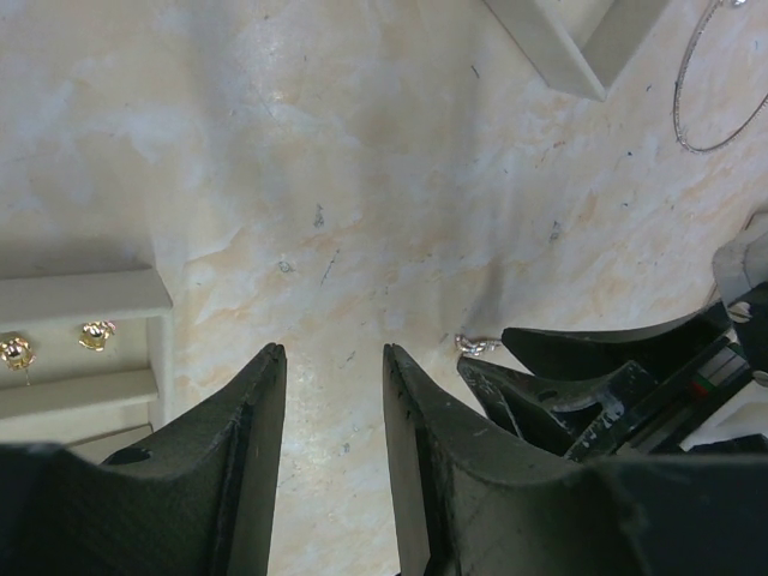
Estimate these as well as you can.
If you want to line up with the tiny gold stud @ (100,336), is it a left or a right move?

Hmm, left.

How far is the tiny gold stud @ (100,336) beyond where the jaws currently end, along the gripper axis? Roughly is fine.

Still 1 in.

